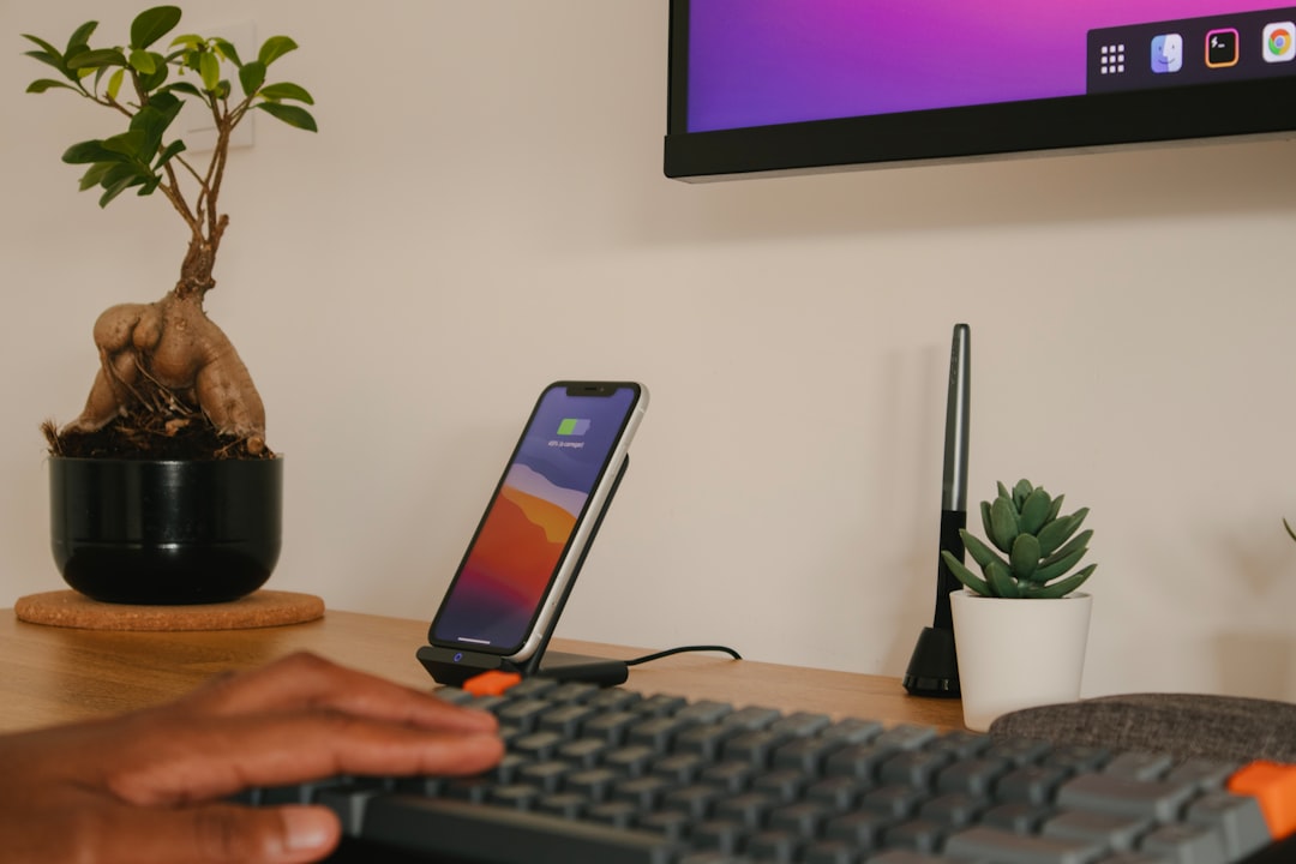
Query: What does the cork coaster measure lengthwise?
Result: I'd guess 17.7 centimetres.
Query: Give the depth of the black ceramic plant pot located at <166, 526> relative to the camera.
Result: Looks like 120.6 centimetres.
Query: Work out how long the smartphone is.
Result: My estimate is 14.8 centimetres.
